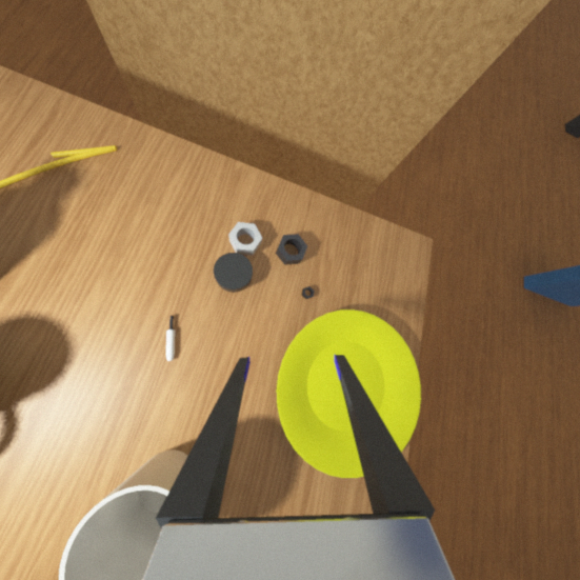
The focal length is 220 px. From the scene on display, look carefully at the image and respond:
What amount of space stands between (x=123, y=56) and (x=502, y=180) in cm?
204.2

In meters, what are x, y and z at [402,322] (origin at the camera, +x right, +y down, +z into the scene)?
(0.180, 0.053, 0.346)

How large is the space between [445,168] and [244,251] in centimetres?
162.8

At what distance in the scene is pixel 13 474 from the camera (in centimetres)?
21.9

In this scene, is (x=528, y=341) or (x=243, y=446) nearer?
(x=243, y=446)

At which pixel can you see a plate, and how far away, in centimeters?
(321, 393), 29.4 centimeters

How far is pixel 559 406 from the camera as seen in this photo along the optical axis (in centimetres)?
117.9

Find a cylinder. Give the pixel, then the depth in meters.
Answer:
(233, 272), 0.283 meters

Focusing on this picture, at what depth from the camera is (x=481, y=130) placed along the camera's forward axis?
1.503 m

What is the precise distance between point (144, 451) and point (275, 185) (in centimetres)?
38.3

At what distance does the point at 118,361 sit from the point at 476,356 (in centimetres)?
148.4

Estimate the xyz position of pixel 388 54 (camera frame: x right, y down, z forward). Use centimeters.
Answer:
(19.4, -45.8, 42.8)

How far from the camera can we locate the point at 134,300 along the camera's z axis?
0.272 m

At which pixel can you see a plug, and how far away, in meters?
(171, 340), 0.264 meters

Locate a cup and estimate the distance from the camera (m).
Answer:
[121, 527], 0.204 m

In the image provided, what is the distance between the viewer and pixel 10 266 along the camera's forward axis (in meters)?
0.253

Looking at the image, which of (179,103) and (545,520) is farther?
(545,520)

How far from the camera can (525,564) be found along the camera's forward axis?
0.965 meters

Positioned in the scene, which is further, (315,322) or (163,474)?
(315,322)

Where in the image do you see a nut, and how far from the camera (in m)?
(311, 291), 0.317 m

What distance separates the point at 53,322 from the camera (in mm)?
251

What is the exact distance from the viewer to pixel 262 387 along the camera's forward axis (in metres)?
0.283
